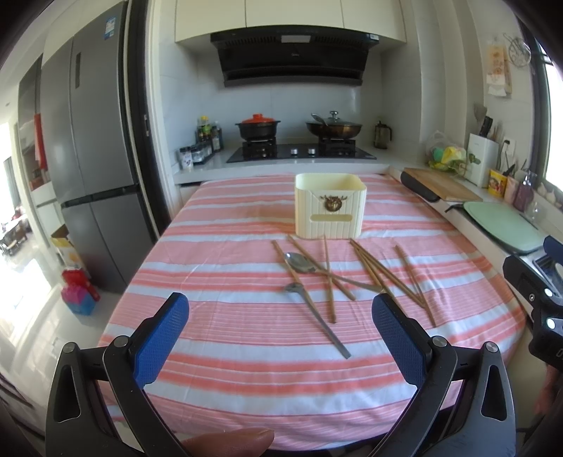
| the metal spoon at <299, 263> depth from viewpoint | 416 mm. |
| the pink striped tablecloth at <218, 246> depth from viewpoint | 496 mm. |
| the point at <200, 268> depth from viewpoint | 433 mm. |
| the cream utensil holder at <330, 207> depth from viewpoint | 458 mm. |
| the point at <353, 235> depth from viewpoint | 494 mm. |
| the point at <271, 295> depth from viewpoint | 367 mm. |
